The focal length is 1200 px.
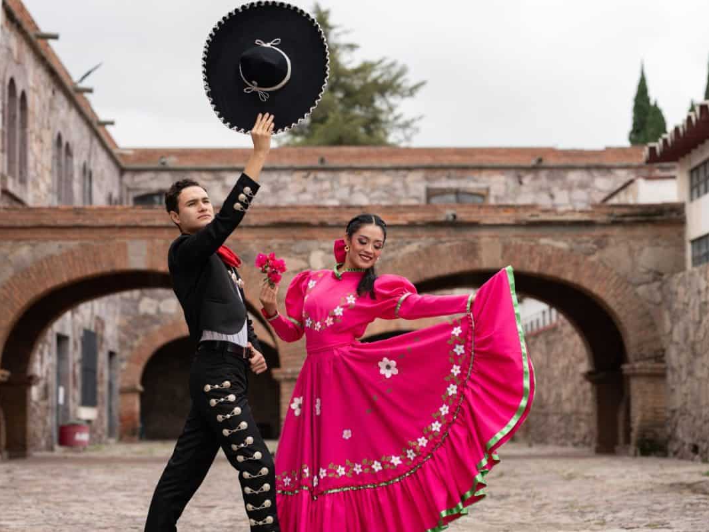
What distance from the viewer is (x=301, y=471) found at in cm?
538

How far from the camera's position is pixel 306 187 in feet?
94.3

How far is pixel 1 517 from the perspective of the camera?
826cm

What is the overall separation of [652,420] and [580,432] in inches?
275

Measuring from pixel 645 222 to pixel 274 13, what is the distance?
12506 mm

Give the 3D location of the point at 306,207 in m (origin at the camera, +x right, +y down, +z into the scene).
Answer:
(-0.66, -0.82, 16.76)

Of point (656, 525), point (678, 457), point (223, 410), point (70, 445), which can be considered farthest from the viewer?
point (70, 445)

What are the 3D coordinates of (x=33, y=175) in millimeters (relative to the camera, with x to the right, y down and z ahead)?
(-5268, -1482, 19738)

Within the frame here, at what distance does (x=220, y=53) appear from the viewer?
495cm

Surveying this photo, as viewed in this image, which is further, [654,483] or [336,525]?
[654,483]

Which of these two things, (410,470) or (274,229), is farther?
(274,229)

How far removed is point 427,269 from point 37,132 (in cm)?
754

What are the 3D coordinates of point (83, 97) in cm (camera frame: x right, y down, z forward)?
(-534, -331, 2369)

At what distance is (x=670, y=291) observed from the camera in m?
16.3

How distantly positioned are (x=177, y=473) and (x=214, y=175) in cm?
2429

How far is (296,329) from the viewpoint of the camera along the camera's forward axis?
19.1 feet

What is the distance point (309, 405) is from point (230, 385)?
0.77m

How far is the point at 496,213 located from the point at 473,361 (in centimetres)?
1132

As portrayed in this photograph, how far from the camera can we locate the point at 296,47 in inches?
196

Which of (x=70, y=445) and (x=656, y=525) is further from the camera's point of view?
(x=70, y=445)

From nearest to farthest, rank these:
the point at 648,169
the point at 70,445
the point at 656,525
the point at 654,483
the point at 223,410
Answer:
the point at 223,410 < the point at 656,525 < the point at 654,483 < the point at 70,445 < the point at 648,169

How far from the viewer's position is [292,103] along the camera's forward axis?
491 cm

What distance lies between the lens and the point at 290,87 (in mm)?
4920
